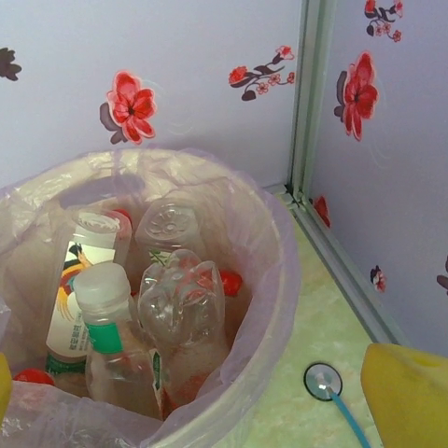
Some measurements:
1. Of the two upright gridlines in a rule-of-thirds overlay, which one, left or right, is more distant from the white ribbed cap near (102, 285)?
right
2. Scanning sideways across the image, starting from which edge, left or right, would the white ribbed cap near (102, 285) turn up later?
right
